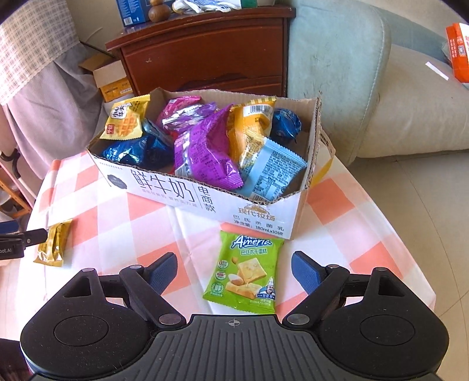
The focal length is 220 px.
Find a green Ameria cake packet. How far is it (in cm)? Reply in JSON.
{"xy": [246, 274], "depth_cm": 20.8}
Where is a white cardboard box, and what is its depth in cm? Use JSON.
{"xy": [181, 190], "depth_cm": 22.5}
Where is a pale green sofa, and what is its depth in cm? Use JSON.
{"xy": [351, 73], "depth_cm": 30.5}
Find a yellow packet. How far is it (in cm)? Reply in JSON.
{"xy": [54, 241], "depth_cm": 23.9}
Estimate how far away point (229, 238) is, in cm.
22.5
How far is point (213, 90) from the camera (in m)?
0.328
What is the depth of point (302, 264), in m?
0.110
